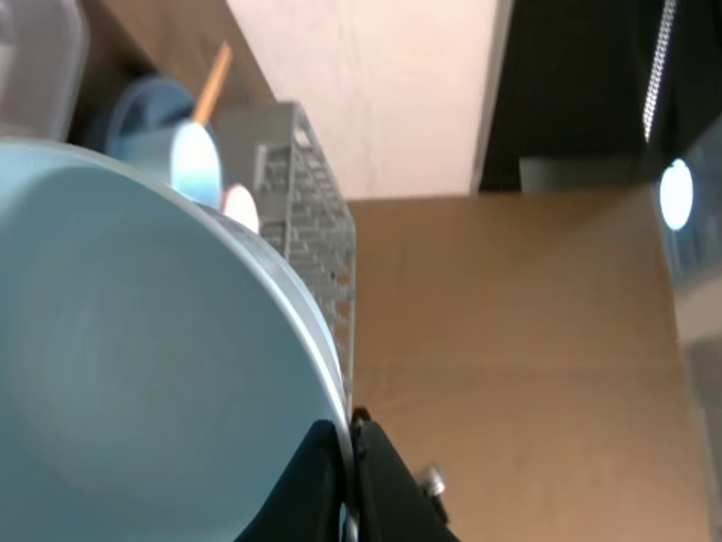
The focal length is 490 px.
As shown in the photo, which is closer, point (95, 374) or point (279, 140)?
point (95, 374)

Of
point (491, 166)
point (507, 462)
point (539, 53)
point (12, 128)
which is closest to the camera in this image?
point (12, 128)

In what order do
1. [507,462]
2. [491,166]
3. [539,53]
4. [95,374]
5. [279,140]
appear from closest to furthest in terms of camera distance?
[95,374], [279,140], [539,53], [507,462], [491,166]

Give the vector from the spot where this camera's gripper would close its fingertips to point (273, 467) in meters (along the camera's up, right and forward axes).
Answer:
(-0.015, -0.017, 0.025)

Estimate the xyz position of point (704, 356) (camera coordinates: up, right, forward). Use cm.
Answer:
(-46.0, 185.7, 270.1)

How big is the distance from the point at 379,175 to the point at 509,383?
0.534m

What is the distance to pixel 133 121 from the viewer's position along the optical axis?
392 millimetres

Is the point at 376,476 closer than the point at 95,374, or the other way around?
the point at 376,476

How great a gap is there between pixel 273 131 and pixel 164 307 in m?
0.517

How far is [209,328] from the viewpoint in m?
0.114

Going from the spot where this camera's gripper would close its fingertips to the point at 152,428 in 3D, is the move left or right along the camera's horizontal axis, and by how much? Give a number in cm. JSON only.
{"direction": "left", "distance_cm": 4.9}

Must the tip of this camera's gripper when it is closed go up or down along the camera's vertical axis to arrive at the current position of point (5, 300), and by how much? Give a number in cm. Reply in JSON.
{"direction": "up", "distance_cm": 2.7}

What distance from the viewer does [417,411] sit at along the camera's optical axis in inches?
42.30

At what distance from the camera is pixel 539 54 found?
82.5cm

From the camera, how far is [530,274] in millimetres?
1109

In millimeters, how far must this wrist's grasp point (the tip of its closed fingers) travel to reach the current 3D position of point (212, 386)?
40

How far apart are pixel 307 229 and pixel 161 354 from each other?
2.091 ft

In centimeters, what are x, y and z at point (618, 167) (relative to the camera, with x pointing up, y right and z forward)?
(23.6, 59.0, 114.0)

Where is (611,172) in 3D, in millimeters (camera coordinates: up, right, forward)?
(226, 573, 1141)

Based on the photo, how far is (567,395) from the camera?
1.026 metres

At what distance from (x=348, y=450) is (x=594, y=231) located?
1.162 m

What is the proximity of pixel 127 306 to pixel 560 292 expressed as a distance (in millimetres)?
1088

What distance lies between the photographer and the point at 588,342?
104.8 centimetres

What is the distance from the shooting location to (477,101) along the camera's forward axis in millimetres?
862

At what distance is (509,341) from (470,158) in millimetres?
402

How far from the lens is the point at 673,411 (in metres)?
0.983
